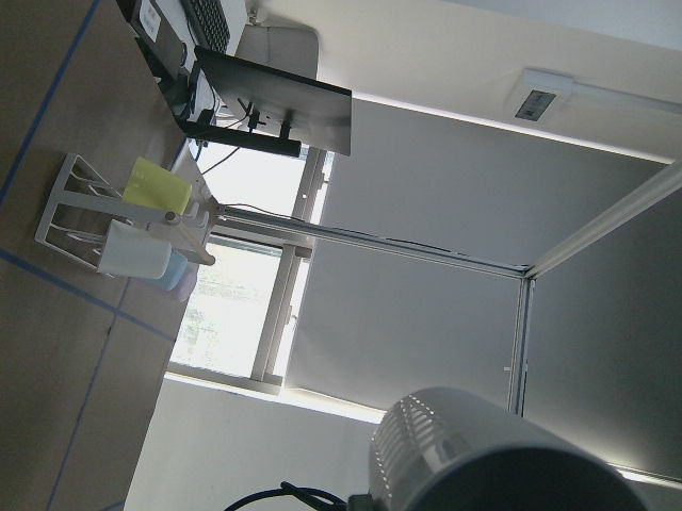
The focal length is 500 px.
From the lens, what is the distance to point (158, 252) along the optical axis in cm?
67.5

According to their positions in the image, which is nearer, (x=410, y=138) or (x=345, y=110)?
(x=345, y=110)

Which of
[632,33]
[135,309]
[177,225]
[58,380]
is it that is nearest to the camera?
[177,225]

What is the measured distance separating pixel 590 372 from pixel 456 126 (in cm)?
153.4

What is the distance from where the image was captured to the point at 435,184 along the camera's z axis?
2813 millimetres

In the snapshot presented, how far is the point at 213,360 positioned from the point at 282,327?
411 mm

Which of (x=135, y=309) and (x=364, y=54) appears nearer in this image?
(x=135, y=309)

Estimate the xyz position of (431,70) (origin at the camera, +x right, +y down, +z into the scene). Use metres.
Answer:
(0.461, -0.968, 2.553)

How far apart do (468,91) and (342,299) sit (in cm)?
130.1

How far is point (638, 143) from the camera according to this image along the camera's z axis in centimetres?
276.7

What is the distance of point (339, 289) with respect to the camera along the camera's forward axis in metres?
2.583

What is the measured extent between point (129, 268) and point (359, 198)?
2.189 m

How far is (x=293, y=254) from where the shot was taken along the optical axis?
2823mm

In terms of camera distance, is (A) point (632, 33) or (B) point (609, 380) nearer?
(A) point (632, 33)

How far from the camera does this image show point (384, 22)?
2.284 metres

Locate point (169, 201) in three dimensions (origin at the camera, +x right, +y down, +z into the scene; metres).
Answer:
(-0.242, -0.080, 0.700)

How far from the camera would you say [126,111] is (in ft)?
2.671

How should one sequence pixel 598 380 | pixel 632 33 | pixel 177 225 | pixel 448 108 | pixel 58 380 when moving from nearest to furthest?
pixel 177 225 → pixel 58 380 → pixel 632 33 → pixel 598 380 → pixel 448 108

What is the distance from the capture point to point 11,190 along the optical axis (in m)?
0.588

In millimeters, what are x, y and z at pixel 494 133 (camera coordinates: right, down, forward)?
(898, -732, 2902)

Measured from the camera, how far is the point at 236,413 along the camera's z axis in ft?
7.546

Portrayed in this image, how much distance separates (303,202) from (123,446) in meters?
2.003

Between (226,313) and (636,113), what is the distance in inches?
94.28
